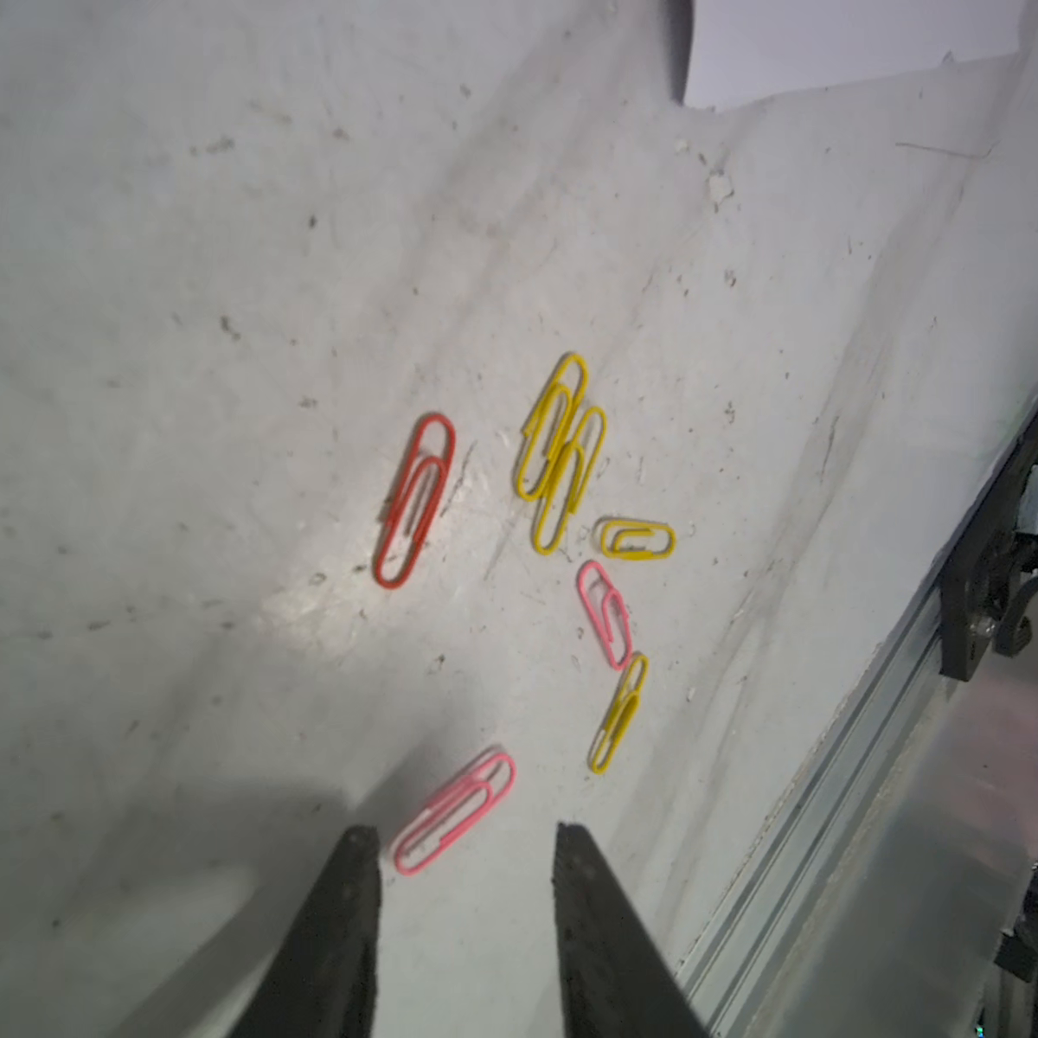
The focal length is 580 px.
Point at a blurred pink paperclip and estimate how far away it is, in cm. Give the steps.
Pixel: (453, 812)
Opposite edges: (393, 865), (511, 757)
Span in the image = sqrt((511 - 393)**2 + (865 - 757)**2) = 160 px
Real span ~ 2.9 cm
Depth = focal length * real span / span in the image = 580 * 2.9 / 160 = 10.5 cm
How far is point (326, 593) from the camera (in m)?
0.088
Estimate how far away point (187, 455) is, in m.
0.074
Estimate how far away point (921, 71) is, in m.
0.173
